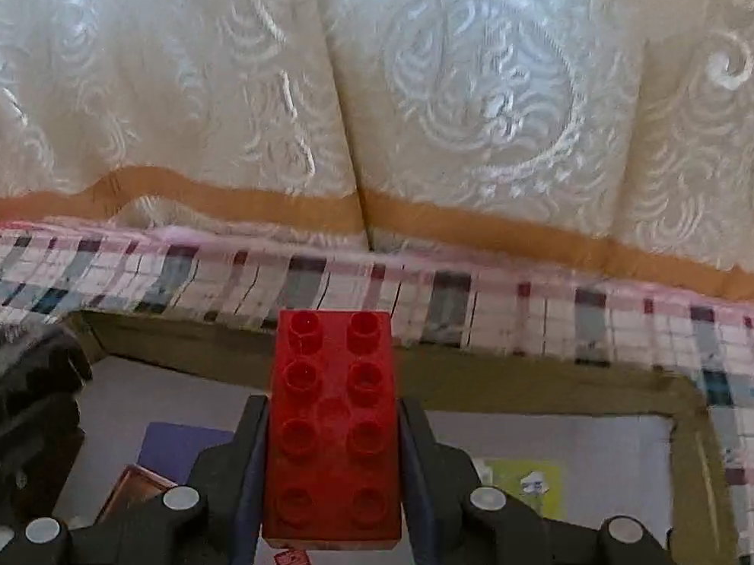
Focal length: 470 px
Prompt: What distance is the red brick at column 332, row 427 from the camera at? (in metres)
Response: 0.104

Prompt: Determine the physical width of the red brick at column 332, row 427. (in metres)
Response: 0.030

